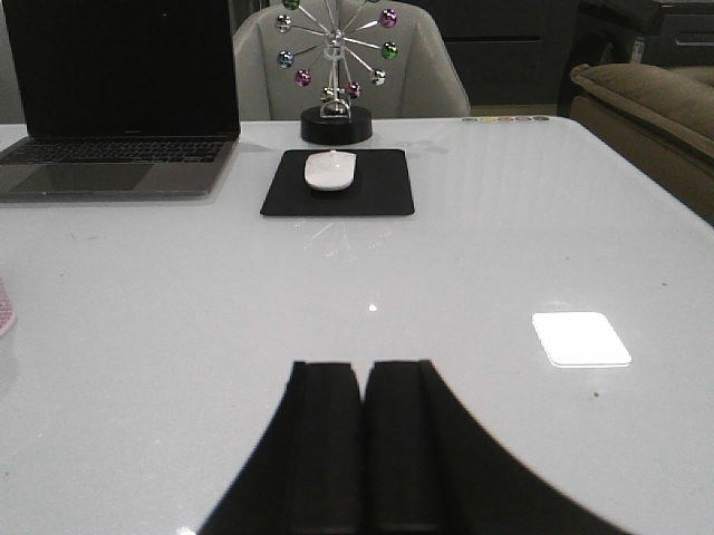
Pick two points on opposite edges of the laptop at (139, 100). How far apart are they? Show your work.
True span: about 29.6 cm
Edges: (22, 100), (235, 100)
Span in pixels = 235 - 22 = 213 px
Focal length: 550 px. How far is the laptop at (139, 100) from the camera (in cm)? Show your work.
Depth = focal length * true span / span in pixels = 550 * 29.6 / 213 = 76.4 cm
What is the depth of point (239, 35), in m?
1.00
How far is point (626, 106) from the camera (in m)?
1.38
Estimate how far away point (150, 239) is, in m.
0.53
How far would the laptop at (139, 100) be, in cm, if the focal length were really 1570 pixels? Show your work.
Depth = focal length * true span / span in pixels = 1570 * 29.6 / 213 = 218.2 cm
